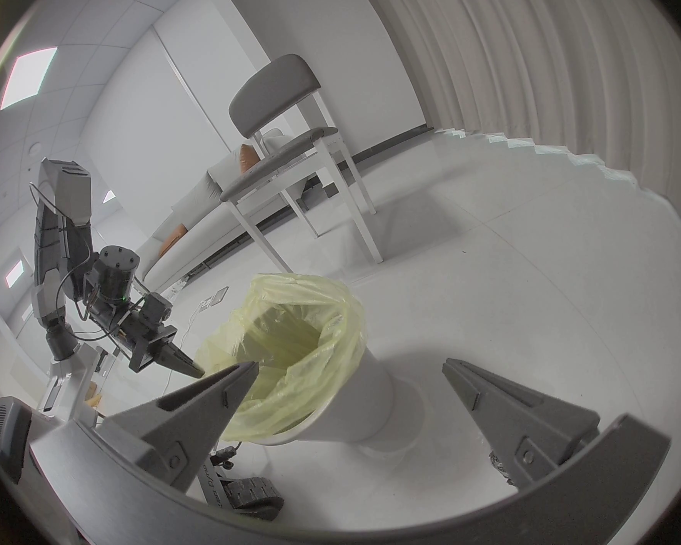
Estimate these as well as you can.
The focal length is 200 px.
<question>For point (422,230) and point (396,158), whose distance to the camera is larger? Reply in plain English.</question>
<answer>It would be point (396,158).</answer>
<question>How far from the camera would you say point (257,268) is? Reply in plain English.</question>
<answer>Close to 1.169 m.</answer>
<question>What depth would a depth sensor at the camera report for point (205,308)? Reply in plain English.</question>
<answer>Point (205,308) sits about 1.157 m away.</answer>
<question>What's the distance from my viewpoint to point (223,318)? Reply in plain English.</question>
<answer>I'd estimate 0.929 m.</answer>
